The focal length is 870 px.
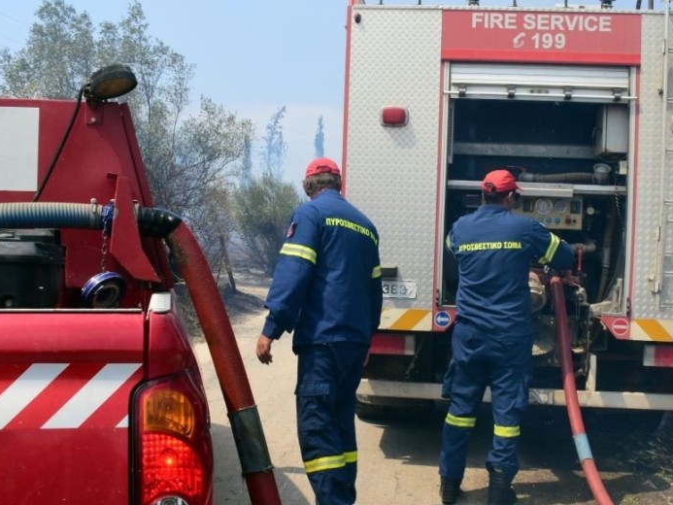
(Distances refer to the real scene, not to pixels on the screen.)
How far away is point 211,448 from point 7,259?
77 cm

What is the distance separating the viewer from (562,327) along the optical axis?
5558 mm

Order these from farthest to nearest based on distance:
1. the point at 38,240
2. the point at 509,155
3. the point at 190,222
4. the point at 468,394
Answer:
the point at 190,222
the point at 509,155
the point at 468,394
the point at 38,240

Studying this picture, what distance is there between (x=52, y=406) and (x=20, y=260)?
21.4 inches

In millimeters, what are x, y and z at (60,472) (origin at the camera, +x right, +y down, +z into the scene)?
(-648, 517, 2043)

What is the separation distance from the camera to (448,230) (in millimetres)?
6522

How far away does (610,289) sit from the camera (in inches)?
240

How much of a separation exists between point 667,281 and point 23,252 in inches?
171

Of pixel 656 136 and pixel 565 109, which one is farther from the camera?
pixel 565 109

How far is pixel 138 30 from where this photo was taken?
19614 mm

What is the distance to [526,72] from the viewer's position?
5760 millimetres

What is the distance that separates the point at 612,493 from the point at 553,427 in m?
1.74

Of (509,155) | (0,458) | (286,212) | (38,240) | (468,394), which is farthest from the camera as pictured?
(286,212)

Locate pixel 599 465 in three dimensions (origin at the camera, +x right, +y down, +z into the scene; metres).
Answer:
(1.88, 1.52, 6.16)

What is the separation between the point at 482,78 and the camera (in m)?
5.76

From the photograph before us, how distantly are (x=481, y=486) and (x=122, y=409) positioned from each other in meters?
4.04

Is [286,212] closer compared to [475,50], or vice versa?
[475,50]

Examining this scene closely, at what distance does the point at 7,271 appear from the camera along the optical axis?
2.40 m

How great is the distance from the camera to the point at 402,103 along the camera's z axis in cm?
579

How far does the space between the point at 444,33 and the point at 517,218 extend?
1381 millimetres

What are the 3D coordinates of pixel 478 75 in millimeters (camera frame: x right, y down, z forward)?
(947, -1183, 5775)

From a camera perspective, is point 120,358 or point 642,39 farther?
point 642,39

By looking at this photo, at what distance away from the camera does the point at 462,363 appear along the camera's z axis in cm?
530
